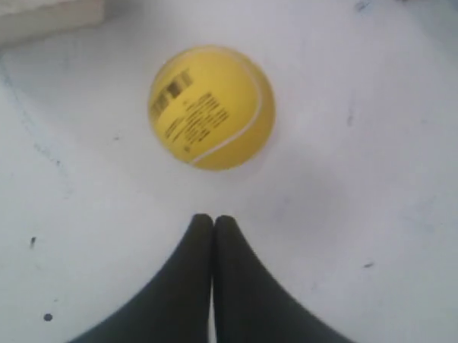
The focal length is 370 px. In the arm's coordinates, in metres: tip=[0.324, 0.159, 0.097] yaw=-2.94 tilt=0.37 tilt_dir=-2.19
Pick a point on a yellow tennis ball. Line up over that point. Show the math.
Yellow tennis ball: at (212, 106)
Where the gripper would land: (165, 184)
Gap right in the picture ≈ 0.010 m
Gap up in the picture ≈ 0.043 m
Picture right, in the arm's axes = (cos(yaw), sin(yaw)) = (cos(-2.94), sin(-2.94)) = (-0.980, -0.200)
Picture up, in the arm's axes = (-sin(yaw), cos(yaw)) = (0.200, -0.980)
Move = gap right × picture right + gap up × picture up = 0.010 × (-0.980, -0.200) + 0.043 × (0.200, -0.980) = (-0.001, -0.044) m
Target = tip + move = (0.324, 0.159) + (-0.001, -0.044) = (0.323, 0.115) m
Length of the move = √((-0.001)² + (-0.044)²) = 0.044 m
Lined up before the move (within 0.02 m)? 0.044 ≥ 0.02, so no
